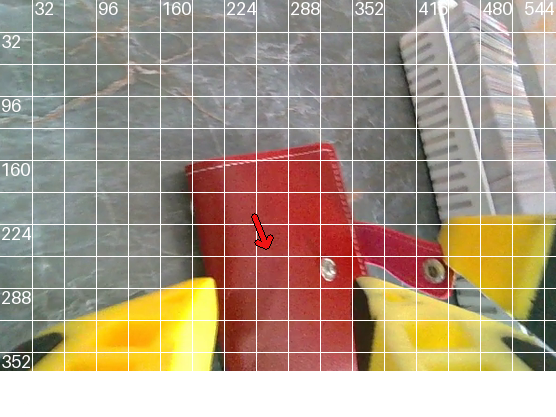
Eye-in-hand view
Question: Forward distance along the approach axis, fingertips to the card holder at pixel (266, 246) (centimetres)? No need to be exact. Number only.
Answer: 4

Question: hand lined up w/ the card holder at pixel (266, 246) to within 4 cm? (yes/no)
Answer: yes

